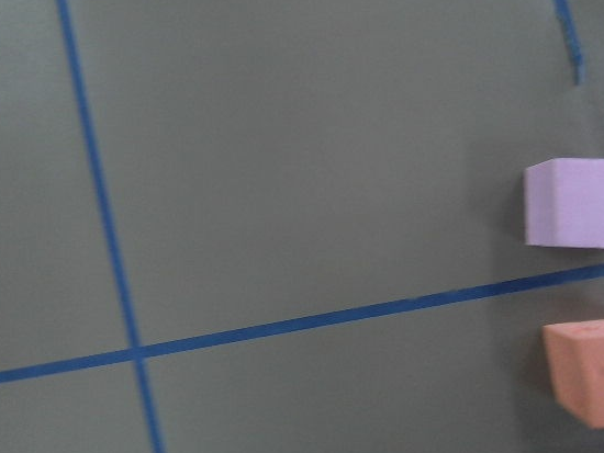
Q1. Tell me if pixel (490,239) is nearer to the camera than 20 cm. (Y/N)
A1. N

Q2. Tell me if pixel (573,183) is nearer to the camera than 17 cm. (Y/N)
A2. N

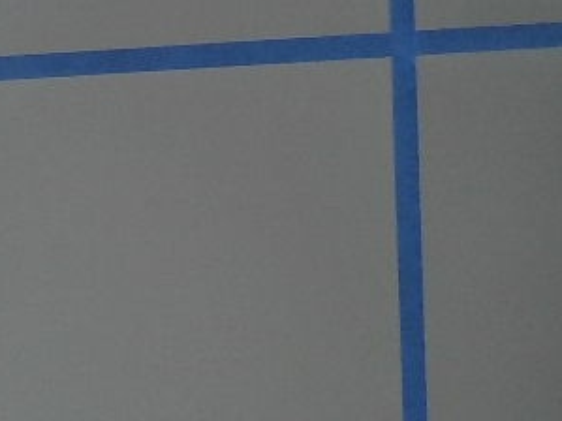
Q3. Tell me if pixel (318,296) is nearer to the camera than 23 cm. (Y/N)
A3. N

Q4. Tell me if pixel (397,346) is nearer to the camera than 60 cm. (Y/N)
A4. Y

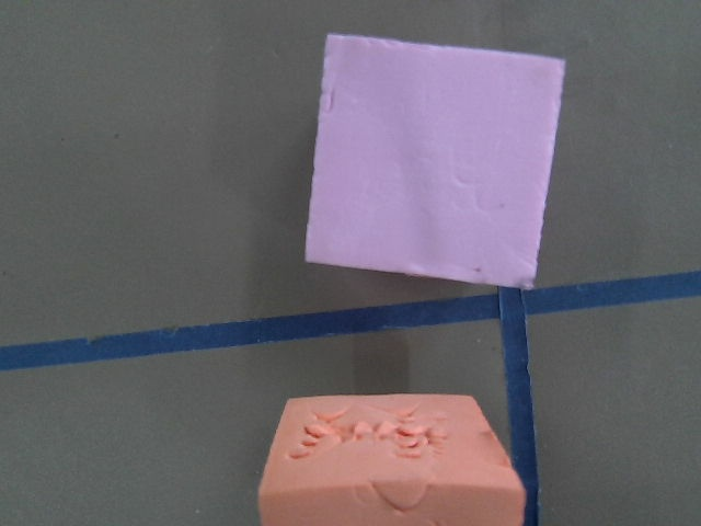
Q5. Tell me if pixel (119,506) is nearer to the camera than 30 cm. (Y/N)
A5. Y

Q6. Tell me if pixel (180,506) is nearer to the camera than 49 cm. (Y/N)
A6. Y

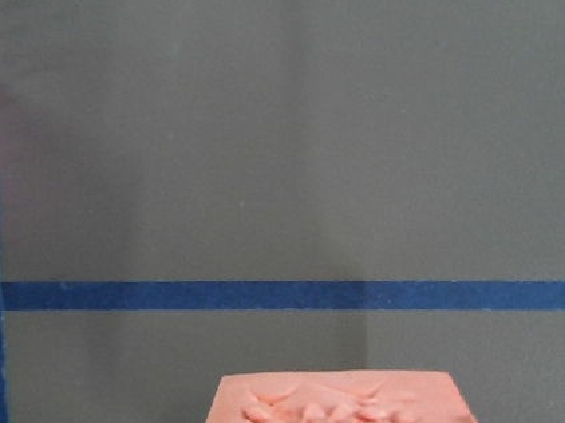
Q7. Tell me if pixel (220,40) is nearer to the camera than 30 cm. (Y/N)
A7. Y

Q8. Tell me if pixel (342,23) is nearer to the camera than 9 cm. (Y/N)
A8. N

